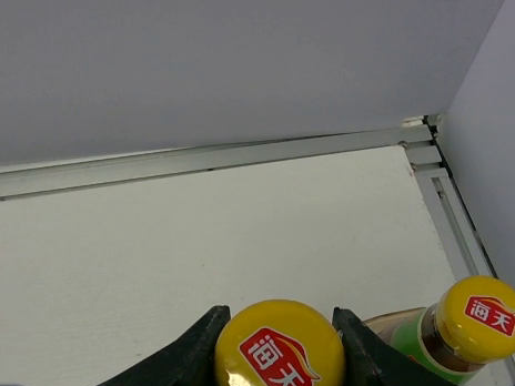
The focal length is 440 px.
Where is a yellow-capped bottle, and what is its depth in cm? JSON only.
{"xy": [280, 357], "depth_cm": 10.1}
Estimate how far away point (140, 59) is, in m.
0.35
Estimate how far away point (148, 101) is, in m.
0.39
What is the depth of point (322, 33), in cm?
35.7
